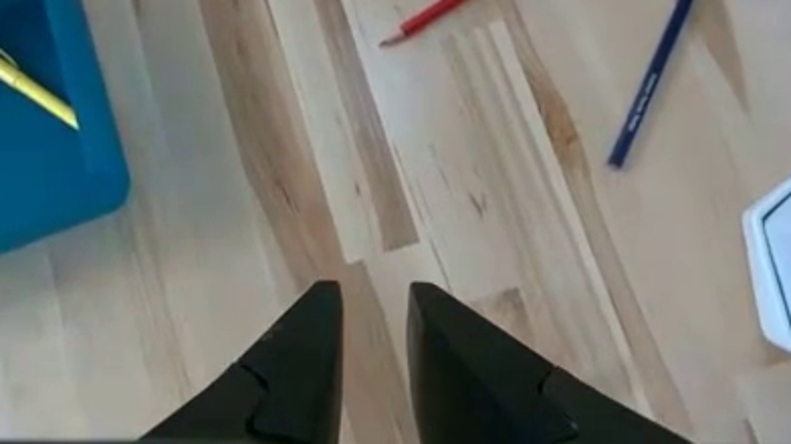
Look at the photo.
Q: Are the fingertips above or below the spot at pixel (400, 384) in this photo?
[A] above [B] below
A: A
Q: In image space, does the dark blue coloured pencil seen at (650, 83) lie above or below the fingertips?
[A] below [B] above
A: B
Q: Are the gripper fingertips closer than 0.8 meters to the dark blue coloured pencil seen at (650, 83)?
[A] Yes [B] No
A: A
